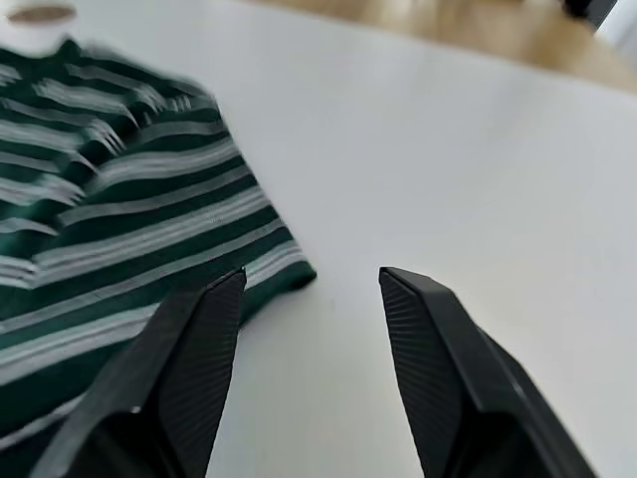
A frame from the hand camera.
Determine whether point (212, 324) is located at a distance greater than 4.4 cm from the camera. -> yes
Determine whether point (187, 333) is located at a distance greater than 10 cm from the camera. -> no
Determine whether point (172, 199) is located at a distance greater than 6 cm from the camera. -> yes
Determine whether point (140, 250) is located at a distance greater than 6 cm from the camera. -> yes
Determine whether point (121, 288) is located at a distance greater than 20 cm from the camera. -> no
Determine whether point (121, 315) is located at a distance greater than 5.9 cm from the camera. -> yes
